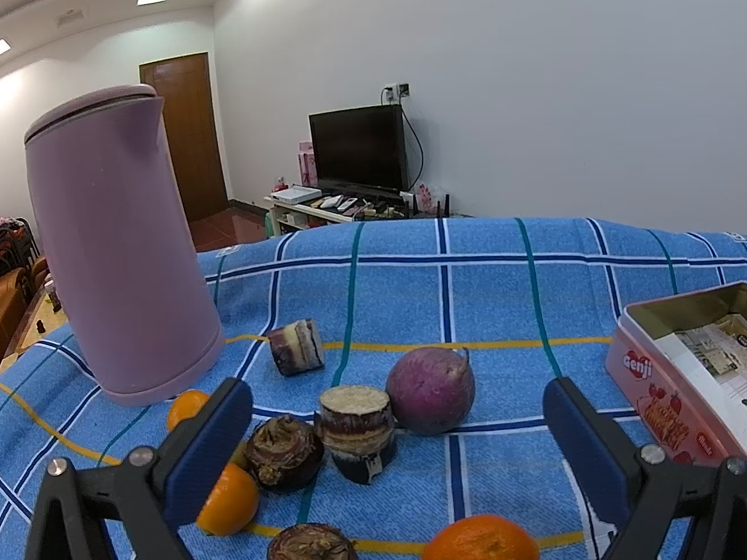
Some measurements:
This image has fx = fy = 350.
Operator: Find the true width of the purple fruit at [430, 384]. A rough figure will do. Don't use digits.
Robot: forty-eight millimetres
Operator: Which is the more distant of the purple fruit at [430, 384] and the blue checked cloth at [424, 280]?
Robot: the blue checked cloth
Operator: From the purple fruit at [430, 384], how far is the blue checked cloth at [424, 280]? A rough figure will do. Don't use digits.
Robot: one hundred thirty-six millimetres
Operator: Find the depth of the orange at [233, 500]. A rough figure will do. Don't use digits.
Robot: one hundred thirty millimetres
